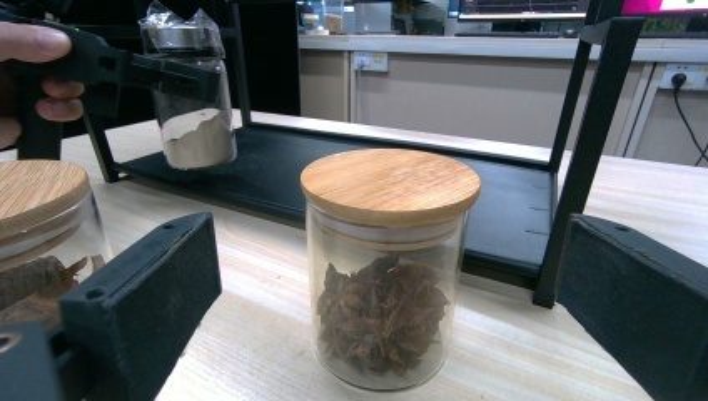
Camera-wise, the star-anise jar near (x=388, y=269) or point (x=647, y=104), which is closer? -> the star-anise jar near (x=388, y=269)
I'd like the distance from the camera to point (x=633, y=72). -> 125.2 cm
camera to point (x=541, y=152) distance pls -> 44.9 cm
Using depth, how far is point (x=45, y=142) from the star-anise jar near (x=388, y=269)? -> 27.3 cm
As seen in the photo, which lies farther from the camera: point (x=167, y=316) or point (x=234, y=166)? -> point (x=234, y=166)
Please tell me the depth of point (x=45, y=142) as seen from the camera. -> 25.5 cm
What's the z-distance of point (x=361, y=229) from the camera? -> 11.6 cm
